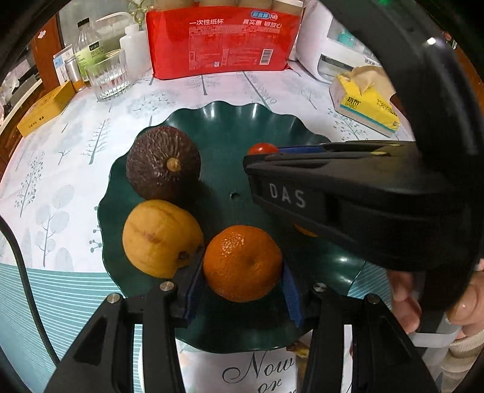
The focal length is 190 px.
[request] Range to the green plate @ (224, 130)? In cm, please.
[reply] 19.4 cm from the camera.
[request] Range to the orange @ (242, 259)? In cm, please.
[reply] 9.5 cm from the camera.
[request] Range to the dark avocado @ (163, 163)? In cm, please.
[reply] 10.4 cm from the camera.
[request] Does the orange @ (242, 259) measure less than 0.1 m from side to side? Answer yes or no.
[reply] Yes
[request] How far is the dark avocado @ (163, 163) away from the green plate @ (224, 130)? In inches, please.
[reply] Roughly 4.4 in in a straight line.
